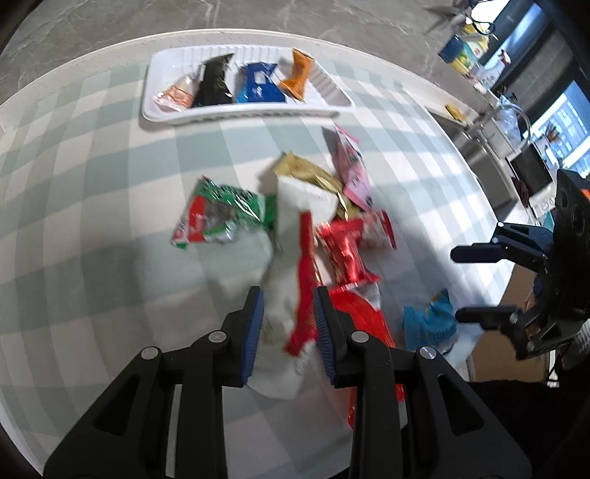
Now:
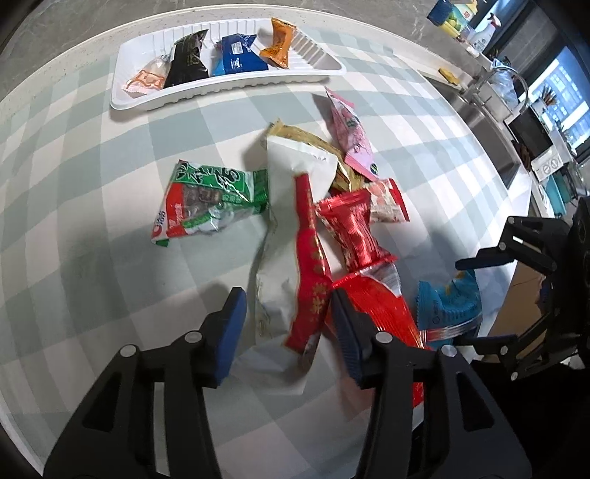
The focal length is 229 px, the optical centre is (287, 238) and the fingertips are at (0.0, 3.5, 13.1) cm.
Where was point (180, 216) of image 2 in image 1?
[200, 225]
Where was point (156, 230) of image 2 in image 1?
[178, 234]
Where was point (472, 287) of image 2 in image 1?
[447, 307]
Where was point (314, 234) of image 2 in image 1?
[313, 260]
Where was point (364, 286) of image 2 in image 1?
[348, 299]
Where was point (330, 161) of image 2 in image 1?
[331, 200]
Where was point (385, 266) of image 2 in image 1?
[368, 284]
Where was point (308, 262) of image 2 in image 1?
[307, 284]
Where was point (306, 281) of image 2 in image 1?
[304, 299]
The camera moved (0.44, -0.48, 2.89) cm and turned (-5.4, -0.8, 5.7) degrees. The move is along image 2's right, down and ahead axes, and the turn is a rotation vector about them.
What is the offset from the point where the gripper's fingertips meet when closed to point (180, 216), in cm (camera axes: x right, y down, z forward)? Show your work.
In image 1: (200, 225)
Lens distortion: too large to triangulate
Depth by eye ≈ 13.8 cm
Right of the camera ≈ -7.1 cm
Down from the camera ≈ -1.4 cm
From the fingertips = (right, down, depth) - fingertips = (-7.1, -1.4, 13.8) - (0.0, 3.5, 13.1) = (-7.1, -4.9, 0.7) cm
Between the fingers? no
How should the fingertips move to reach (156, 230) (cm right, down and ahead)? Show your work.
In image 1: (178, 234)
Lens distortion: too large to triangulate
Depth by eye ≈ 13.5 cm
Right of the camera ≈ -8.8 cm
Down from the camera ≈ -0.5 cm
From the fingertips = (right, down, depth) - fingertips = (-8.8, -0.5, 13.5) - (0.0, 3.5, 13.1) = (-8.8, -4.0, 0.4) cm
Between the fingers? no
